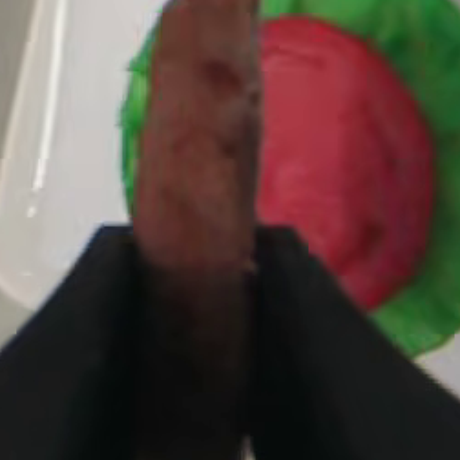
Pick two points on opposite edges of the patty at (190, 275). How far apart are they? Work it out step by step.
True size ≈ 1.2 cm
Edges: (146, 274), (250, 278)
Size in the image = √((250 − 146)² + (278 − 274)²) = 104 px
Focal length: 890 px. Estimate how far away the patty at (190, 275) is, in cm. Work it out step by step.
Distance from the camera = focal length × true size / size in the image = 890 × 1.2 / 104 = 10.3 cm
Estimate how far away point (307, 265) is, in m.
0.105
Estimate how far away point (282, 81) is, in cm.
24.0
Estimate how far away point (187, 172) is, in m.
0.102
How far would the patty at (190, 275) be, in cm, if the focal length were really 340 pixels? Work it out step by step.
Distance from the camera = focal length × true size / size in the image = 340 × 1.2 / 104 = 3.9 cm
